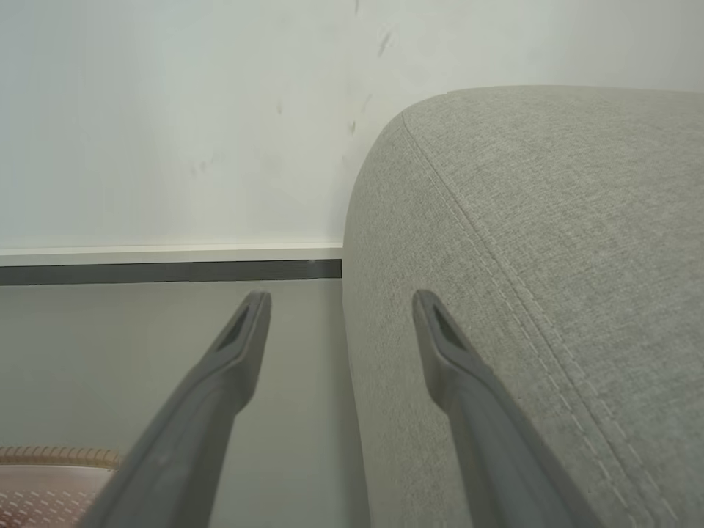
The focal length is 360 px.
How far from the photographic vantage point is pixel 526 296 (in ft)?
0.415

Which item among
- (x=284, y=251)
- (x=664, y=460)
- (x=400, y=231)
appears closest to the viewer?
(x=664, y=460)

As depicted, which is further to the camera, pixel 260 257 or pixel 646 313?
pixel 260 257

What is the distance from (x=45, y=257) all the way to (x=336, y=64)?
49.6cm

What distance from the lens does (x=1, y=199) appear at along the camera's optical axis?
1.511 ft

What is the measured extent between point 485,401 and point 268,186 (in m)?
0.466

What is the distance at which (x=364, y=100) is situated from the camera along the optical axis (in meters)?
0.440

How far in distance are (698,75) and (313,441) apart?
681mm

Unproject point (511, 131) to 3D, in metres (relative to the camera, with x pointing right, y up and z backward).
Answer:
(0.092, 0.076, -0.207)

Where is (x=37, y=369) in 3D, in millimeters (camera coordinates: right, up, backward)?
(-404, -134, -425)

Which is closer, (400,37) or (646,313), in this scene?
(646,313)

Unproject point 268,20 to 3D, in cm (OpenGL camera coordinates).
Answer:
(-8.9, 25.7, -38.5)

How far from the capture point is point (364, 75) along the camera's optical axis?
1.390 ft

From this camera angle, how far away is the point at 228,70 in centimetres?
40.8

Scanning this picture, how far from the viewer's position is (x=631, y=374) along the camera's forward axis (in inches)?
3.71

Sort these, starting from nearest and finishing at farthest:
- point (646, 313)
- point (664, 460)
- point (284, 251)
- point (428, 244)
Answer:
point (664, 460)
point (646, 313)
point (428, 244)
point (284, 251)

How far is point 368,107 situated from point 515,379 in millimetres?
405

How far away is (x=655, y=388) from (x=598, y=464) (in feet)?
0.086

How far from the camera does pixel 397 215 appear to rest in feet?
0.732

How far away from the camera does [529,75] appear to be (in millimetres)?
439

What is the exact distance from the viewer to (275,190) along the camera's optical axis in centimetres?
49.6

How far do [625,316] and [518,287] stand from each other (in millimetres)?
35

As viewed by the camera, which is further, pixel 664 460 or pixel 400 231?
pixel 400 231
